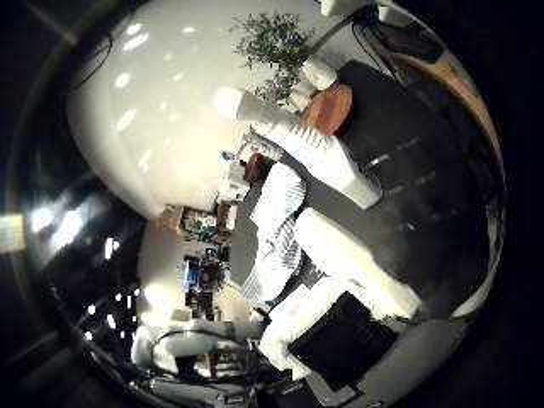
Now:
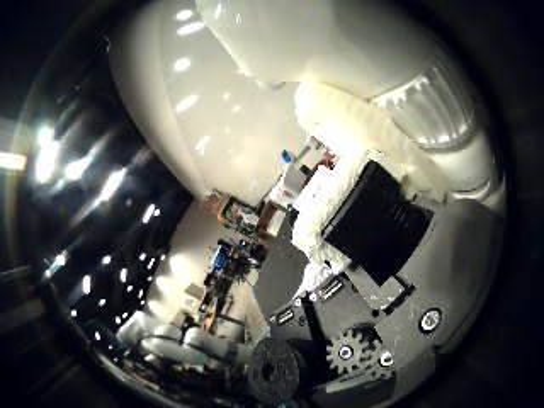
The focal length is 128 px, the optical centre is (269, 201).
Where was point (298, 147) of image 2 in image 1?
[234, 145]
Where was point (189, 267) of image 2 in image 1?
[166, 294]
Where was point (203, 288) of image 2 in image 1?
[187, 309]
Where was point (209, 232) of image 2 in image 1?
[172, 249]
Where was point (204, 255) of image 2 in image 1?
[176, 277]
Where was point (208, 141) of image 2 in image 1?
[151, 156]
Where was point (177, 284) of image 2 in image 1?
[161, 315]
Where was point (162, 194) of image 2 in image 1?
[116, 224]
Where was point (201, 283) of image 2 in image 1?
[183, 305]
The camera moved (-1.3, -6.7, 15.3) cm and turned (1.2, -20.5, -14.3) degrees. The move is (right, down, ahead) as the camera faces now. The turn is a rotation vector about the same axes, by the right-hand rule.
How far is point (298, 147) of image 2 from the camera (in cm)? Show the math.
Same point in image 1: (234, 145)
Lens distortion: small
Corrected for the turn = (234, 145) rotated by (-1.2, 20.5, 14.3) degrees = (294, 148)
Disparity in x = 294 − 298 = -4 px, too small to triangulate
Estimated depth ≈ 86.5 cm
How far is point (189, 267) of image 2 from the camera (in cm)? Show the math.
Same point in image 1: (166, 294)
Lens distortion: too large to triangulate
Estimated depth ≈ 458.7 cm
